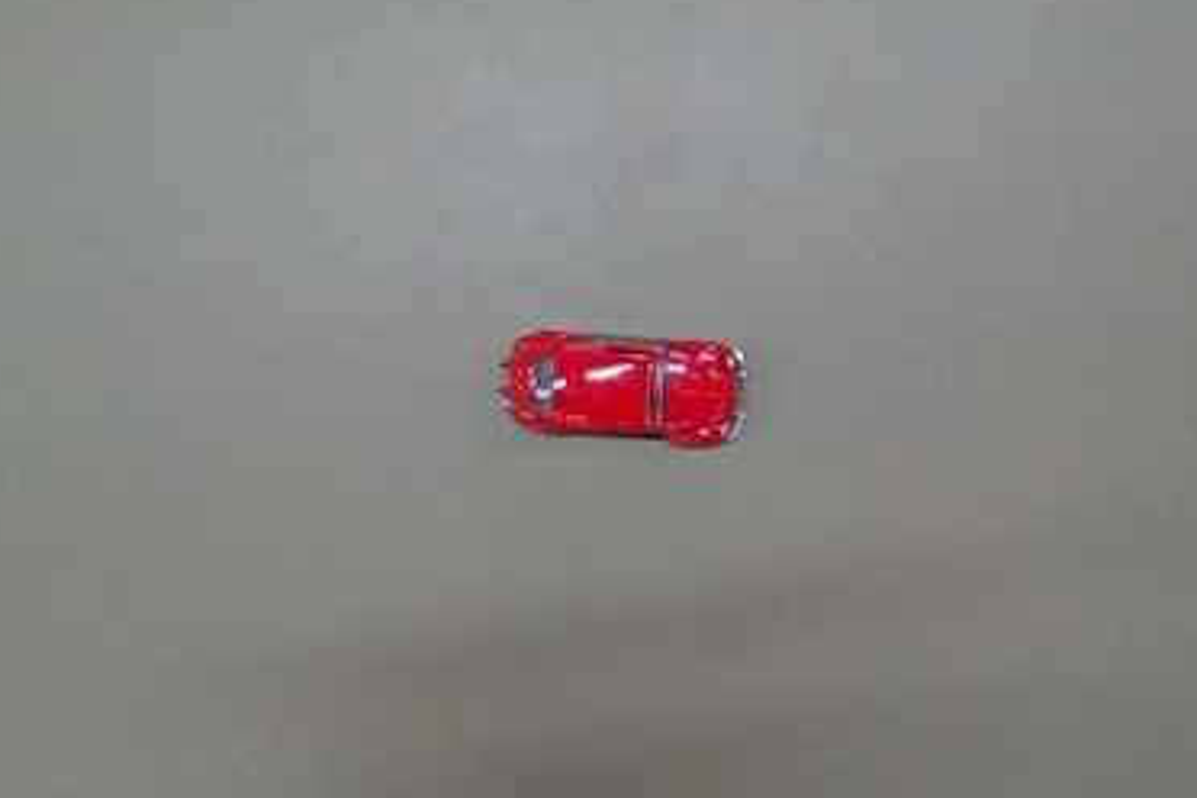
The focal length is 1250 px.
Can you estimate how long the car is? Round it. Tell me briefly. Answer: End to end, the car spans about 11 cm.
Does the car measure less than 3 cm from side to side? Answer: nope
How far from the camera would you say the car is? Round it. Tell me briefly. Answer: Relative to the camera, the car sits at a depth of 54 cm.
